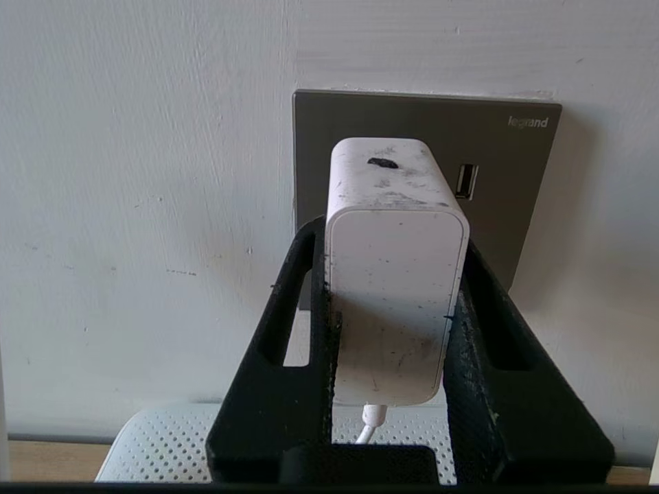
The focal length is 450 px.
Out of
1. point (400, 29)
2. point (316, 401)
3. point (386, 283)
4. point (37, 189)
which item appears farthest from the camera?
point (37, 189)

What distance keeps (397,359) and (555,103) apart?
0.377 feet

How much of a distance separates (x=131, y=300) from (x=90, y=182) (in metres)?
0.057

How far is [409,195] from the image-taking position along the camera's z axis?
0.097 meters

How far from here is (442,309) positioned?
0.102 m

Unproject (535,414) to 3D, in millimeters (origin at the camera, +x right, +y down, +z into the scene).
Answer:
(33, 27, 70)

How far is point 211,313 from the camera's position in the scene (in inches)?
8.31

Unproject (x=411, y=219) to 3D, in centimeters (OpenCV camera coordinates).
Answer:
(1.7, -0.6, 9.2)

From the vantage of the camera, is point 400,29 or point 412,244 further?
point 400,29

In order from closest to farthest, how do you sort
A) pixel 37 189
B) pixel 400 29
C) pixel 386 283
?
pixel 386 283, pixel 400 29, pixel 37 189

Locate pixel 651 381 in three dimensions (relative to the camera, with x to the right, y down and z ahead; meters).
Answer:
(0.165, 0.069, 0.221)

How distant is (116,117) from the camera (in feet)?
0.566

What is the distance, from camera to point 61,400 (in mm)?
239

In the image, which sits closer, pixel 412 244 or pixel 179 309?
pixel 412 244

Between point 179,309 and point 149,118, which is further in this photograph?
point 179,309

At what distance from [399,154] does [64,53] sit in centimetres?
13.0

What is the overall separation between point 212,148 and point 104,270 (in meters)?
0.078

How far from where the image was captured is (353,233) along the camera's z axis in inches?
3.70

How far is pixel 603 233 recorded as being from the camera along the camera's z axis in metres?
0.186

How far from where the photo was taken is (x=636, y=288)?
0.197m

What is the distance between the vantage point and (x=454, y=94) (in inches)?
6.41

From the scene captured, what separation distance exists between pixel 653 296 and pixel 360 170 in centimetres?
17.2

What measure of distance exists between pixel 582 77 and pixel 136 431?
0.251 meters
